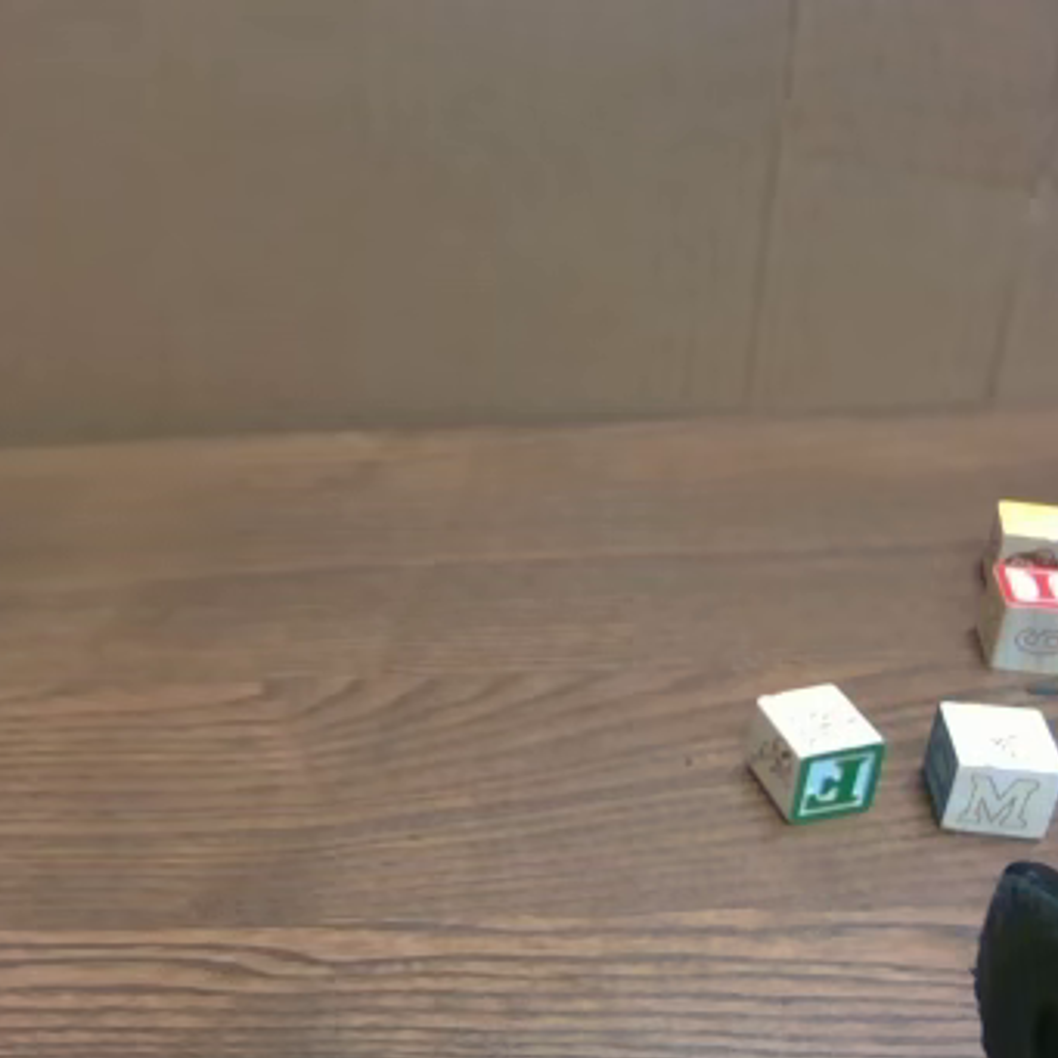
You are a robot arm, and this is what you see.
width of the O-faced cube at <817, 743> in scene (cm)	4.1
